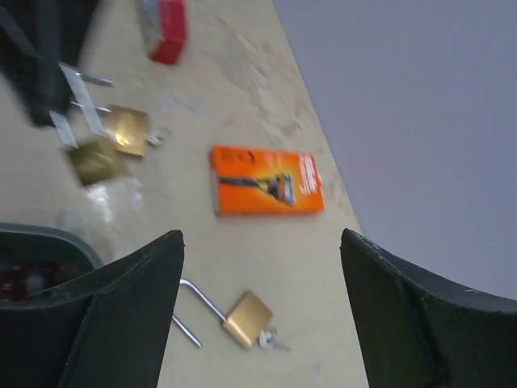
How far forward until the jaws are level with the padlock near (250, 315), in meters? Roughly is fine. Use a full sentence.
To be level with the padlock near (250, 315), the gripper must still advance 0.06 m.
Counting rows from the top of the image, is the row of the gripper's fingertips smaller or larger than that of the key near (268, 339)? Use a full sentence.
The row number is smaller for the gripper's fingertips.
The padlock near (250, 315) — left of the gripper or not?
Yes
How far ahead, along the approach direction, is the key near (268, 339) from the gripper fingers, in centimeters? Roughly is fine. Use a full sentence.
The fingertips would draw level with the key near (268, 339) after a forward move of 4 cm.
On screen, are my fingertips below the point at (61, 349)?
No.
